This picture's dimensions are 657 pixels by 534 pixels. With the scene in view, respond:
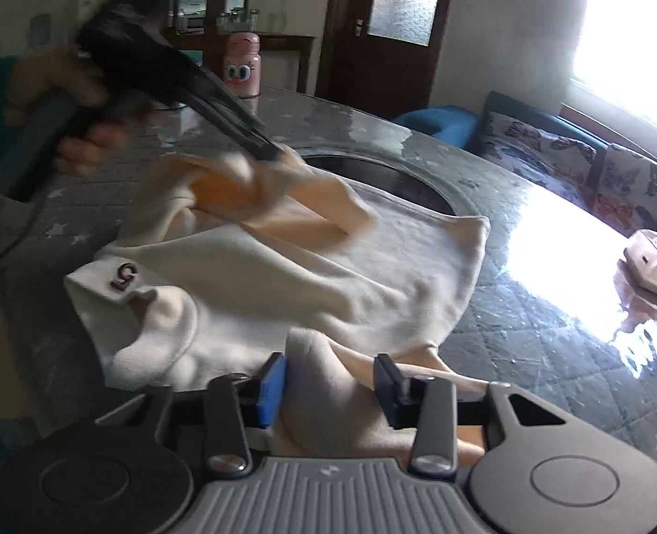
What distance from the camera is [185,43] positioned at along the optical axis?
6.219ft

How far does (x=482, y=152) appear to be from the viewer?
1.519m

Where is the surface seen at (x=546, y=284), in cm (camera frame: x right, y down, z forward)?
(21.5, 1.6, 29.6)

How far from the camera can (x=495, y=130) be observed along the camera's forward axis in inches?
60.65

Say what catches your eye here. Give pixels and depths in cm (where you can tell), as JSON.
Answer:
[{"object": "round grey table", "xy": [541, 342], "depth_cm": 23.3}, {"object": "cream garment", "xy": [311, 276]}, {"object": "pink bottle", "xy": [243, 71], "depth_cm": 65.6}]

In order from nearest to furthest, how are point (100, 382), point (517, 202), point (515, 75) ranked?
point (100, 382)
point (517, 202)
point (515, 75)

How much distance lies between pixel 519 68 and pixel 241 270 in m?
2.042

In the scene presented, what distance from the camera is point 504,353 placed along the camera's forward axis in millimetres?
220

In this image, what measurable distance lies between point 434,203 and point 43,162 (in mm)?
384

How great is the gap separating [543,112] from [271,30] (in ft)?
6.616

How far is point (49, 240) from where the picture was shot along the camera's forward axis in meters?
0.250

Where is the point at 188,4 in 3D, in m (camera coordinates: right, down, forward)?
(-1.728, -3.273, 3.183)

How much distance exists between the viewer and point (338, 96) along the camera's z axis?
240.0 cm

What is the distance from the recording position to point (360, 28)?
2.126 m

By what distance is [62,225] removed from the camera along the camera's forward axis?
27.0 centimetres

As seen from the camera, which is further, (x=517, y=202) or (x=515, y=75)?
(x=515, y=75)

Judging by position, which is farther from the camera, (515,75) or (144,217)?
(515,75)

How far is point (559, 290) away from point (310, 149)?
0.363 m
